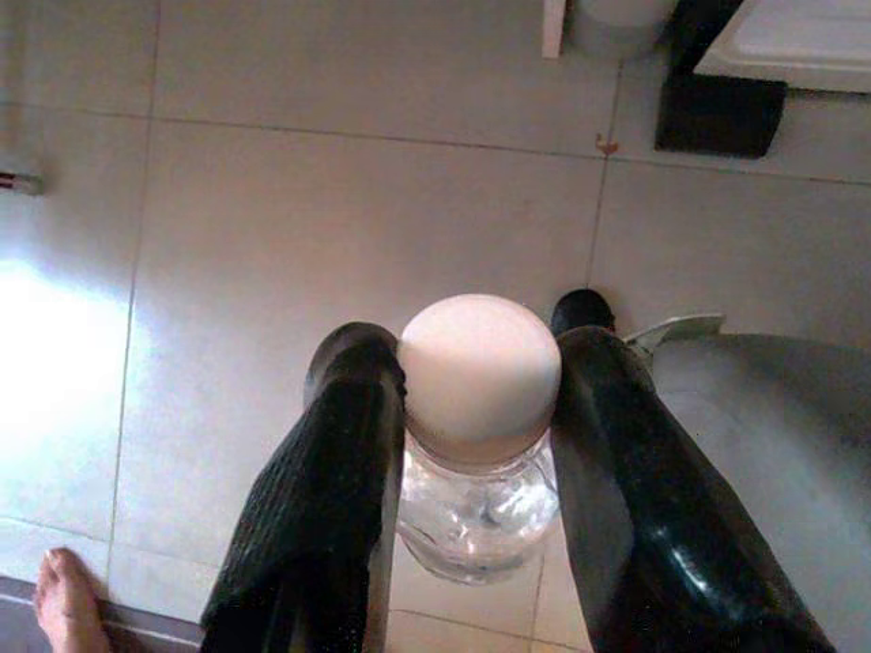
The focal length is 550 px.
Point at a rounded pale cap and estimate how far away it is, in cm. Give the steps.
Location: (479, 370)
Edge pixels: (479, 294), (479, 464)
Size in pixels = 464 - 294 = 170 px
Actual size ≈ 2.9 cm
Distance = focal length × actual size / size in pixels = 550 × 2.9 / 170 = 9.4 cm
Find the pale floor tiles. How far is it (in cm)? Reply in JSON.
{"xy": [300, 230], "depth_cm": 66.2}
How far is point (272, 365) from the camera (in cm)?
68.6
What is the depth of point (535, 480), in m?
0.110
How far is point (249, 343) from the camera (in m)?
0.690
